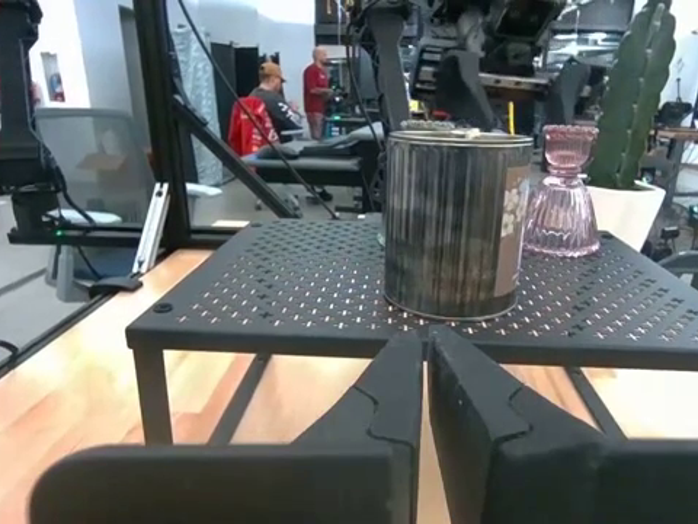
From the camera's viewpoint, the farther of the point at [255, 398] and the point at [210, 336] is the point at [255, 398].
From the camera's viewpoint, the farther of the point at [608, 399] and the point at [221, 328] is the point at [608, 399].
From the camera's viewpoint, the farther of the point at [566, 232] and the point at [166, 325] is the point at [566, 232].
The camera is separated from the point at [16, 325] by 2.35m.
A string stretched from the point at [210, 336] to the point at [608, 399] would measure 0.35m.
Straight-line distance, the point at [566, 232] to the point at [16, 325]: 2.69m.
